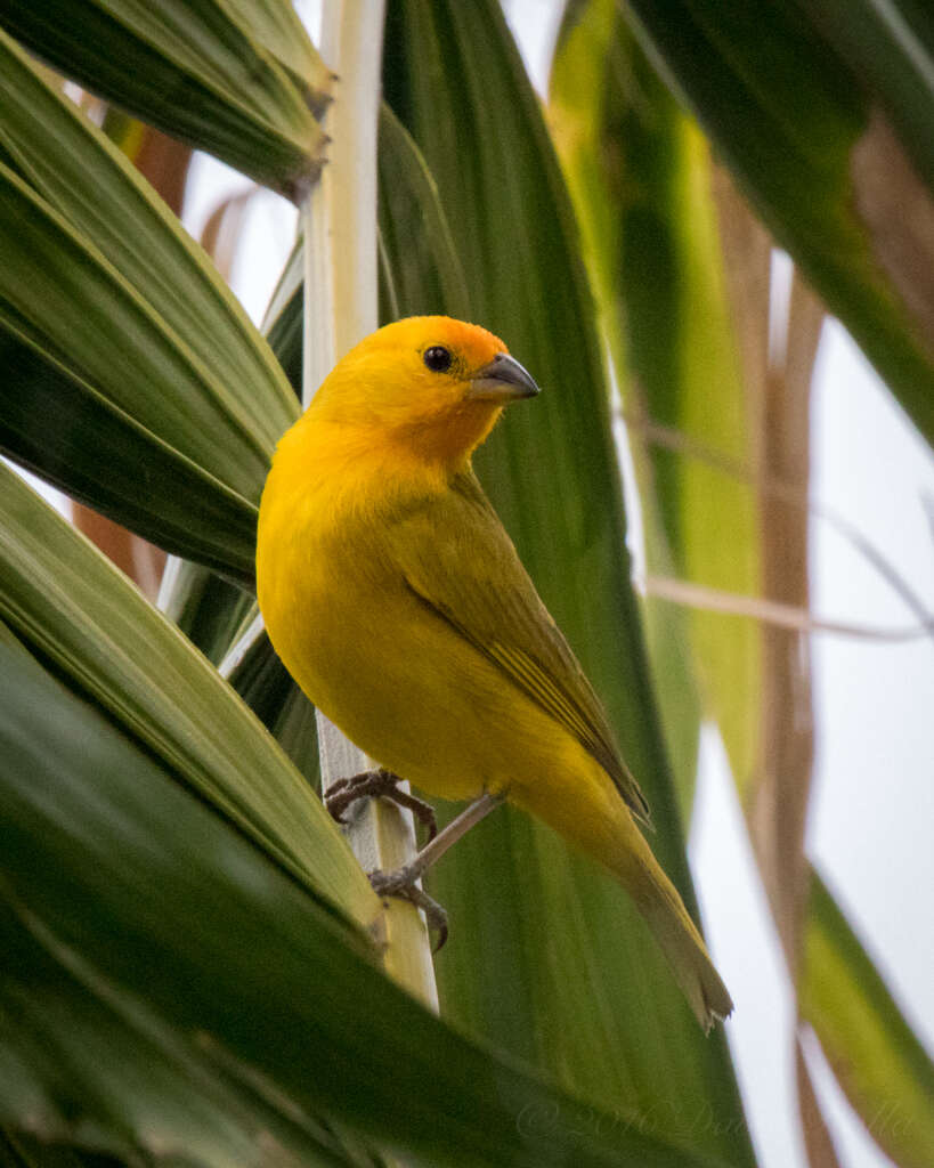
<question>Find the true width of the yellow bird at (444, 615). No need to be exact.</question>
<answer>41 millimeters.</answer>
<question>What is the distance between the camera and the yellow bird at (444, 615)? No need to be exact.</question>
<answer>333 millimeters.</answer>
